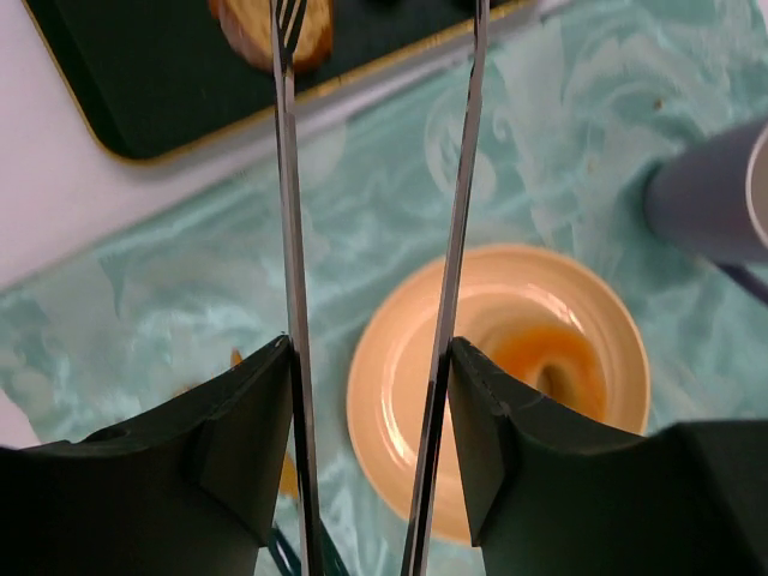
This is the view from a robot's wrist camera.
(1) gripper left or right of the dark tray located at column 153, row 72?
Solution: Right
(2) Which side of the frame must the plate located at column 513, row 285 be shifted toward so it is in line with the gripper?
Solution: Left
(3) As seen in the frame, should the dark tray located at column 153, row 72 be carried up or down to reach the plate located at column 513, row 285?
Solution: Down
